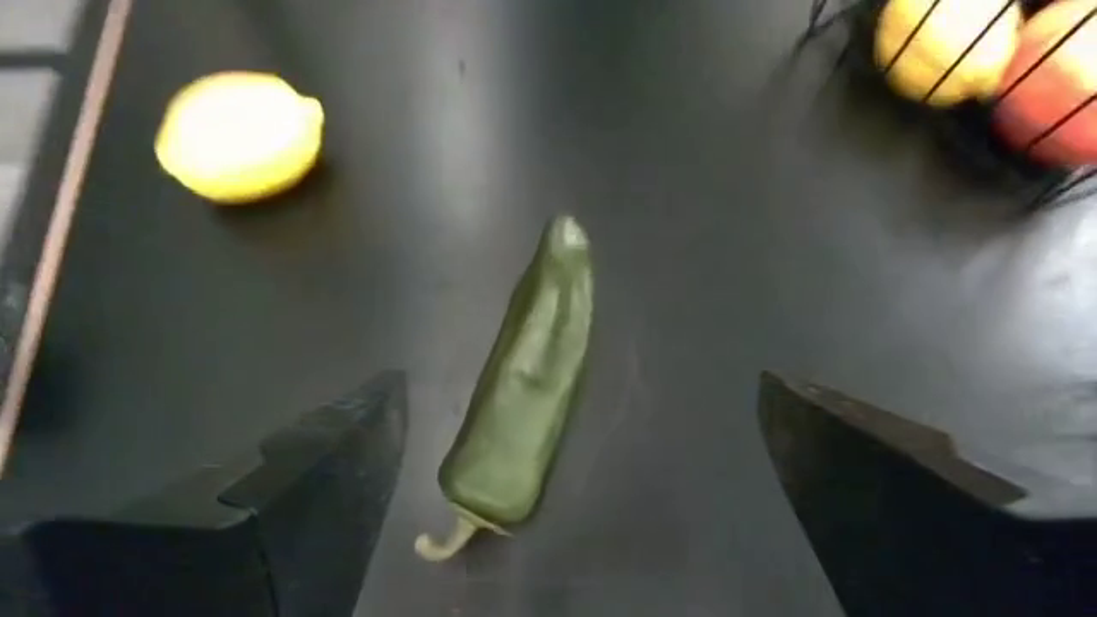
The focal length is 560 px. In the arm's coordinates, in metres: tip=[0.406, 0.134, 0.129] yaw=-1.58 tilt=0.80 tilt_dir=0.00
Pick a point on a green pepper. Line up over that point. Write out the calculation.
Green pepper: pixel (497, 463)
Where the gripper would land: (576, 489)
Offset right in the picture ≈ -0.029 m
Offset up in the picture ≈ 0.005 m
Picture right, in the arm's axes = (cos(yaw), sin(yaw)) = (cos(-1.58), sin(-1.58)) = (-0.009, -1.000)
Picture up, in the arm's axes = (-sin(yaw), cos(yaw)) = (1.000, -0.009)
Move = offset right × picture right + offset up × picture up = -0.029 × (-0.009, -1.000) + 0.005 × (1.000, -0.009) = (0.005, 0.029) m
Goal = tip + move = (0.406, 0.134) + (0.005, 0.029) = (0.411, 0.163) m
Length of the move = √(0.005² + 0.029²) = 0.029 m
Lined up to begin with (within 0.02 m)? 0.029 ≥ 0.02, so no
